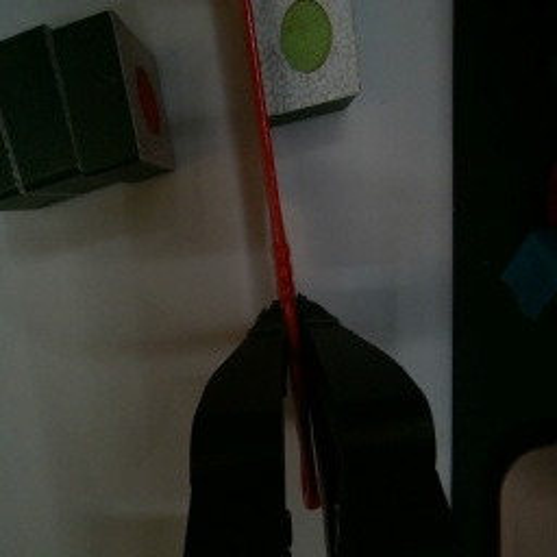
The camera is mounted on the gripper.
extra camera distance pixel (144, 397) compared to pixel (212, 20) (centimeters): 2.3
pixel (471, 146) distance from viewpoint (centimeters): 13.9
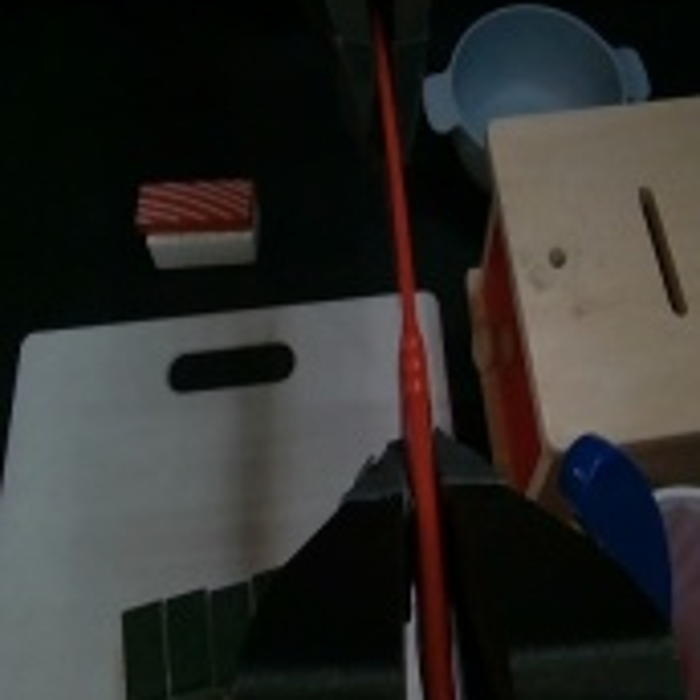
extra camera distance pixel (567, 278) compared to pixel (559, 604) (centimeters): 19.6
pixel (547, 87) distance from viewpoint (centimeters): 48.0
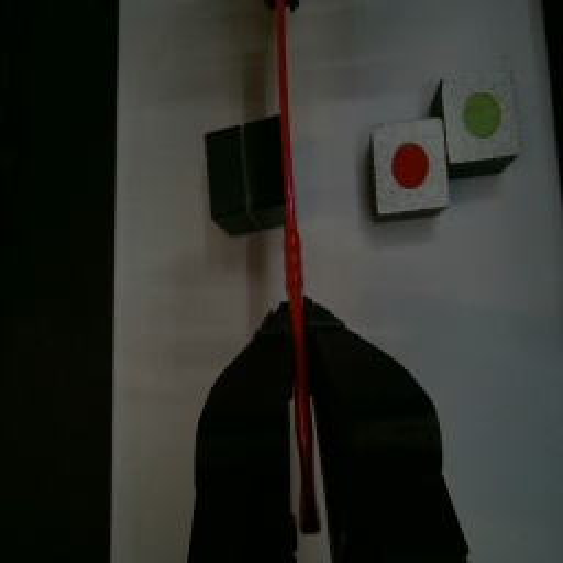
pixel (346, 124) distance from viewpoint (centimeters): 21.2
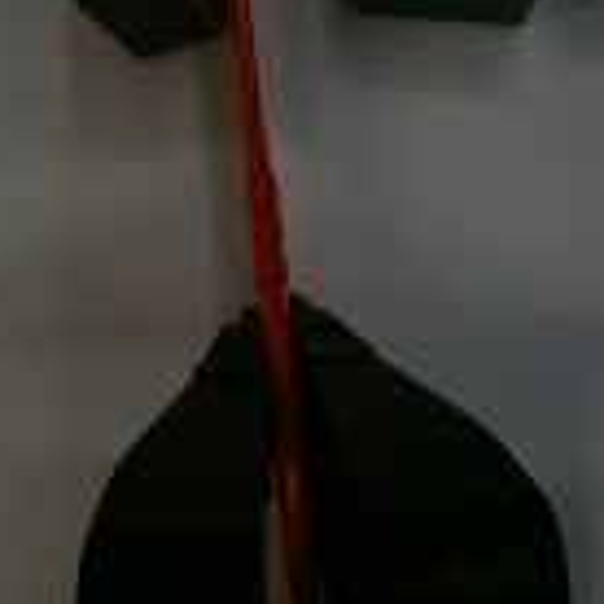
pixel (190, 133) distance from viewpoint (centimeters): 15.2
